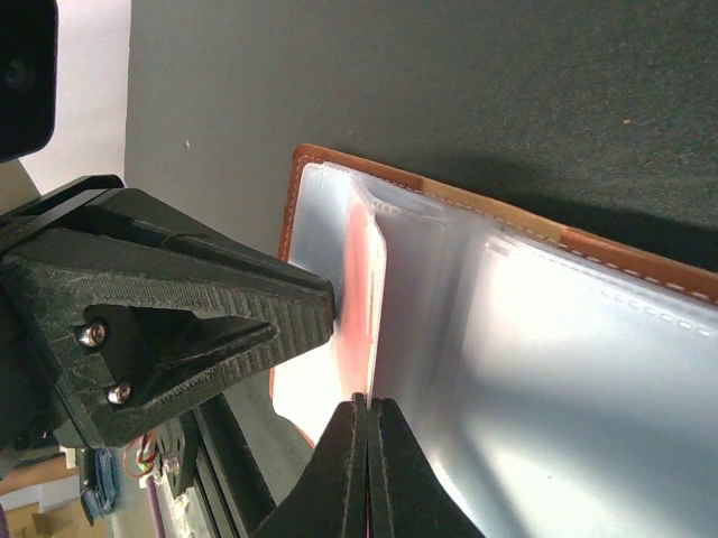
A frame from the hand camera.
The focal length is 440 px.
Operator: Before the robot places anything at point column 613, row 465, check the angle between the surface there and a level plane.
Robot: 0°
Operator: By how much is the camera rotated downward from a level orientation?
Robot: 37°
